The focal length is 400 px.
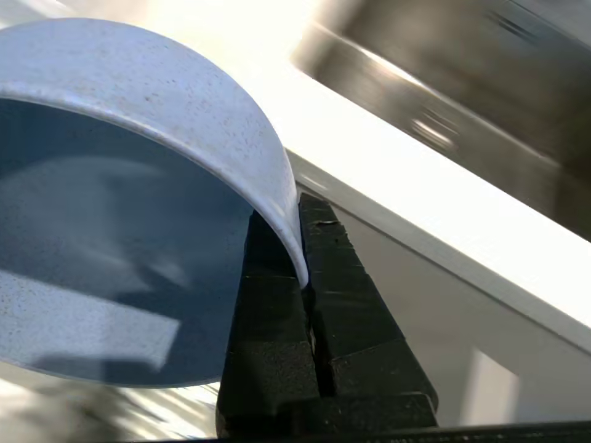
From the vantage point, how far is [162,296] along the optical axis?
0.187 metres

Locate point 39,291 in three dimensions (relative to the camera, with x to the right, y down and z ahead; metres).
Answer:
(-0.112, 0.030, 0.164)

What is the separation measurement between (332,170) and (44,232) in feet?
0.899

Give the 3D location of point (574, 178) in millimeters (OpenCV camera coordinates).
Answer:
(469, -73, 715)

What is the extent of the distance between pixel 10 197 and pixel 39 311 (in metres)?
0.050

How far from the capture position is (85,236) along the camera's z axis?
0.180 m

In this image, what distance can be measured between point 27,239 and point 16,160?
1.35 inches

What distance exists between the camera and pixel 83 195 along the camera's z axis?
17.5 centimetres

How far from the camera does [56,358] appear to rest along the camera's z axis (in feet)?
0.520

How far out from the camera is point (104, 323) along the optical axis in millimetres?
175

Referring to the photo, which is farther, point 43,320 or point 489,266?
point 489,266

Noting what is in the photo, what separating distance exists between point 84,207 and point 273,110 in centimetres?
25.7

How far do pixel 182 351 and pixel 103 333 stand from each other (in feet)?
0.122

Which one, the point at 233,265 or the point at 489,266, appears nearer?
the point at 233,265

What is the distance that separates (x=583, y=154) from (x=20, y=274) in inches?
33.32

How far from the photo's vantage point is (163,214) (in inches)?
7.33

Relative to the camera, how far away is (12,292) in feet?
0.511

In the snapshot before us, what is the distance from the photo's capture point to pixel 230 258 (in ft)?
0.606

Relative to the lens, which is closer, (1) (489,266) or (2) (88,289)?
(2) (88,289)

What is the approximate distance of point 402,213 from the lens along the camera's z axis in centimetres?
39.9

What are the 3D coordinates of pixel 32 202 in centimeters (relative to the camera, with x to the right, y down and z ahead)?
(-11.4, -0.8, 16.3)
